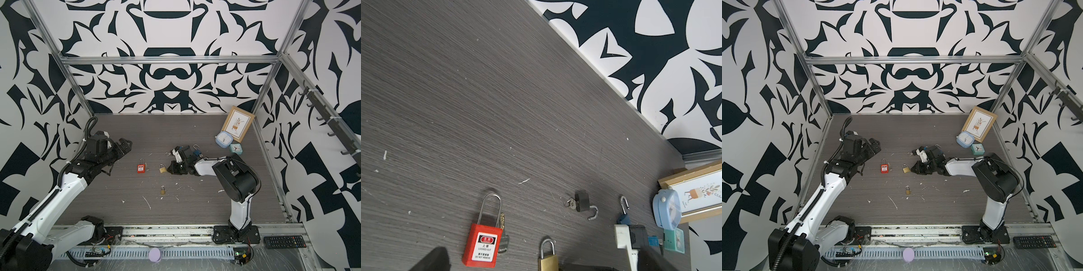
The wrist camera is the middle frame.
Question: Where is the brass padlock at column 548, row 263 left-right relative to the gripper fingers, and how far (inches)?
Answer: right by 0.6in

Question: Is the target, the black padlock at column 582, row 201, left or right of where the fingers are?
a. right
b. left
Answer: a.

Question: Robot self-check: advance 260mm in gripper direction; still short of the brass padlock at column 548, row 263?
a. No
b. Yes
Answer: a.

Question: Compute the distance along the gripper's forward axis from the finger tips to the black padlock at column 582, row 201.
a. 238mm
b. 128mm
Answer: a.

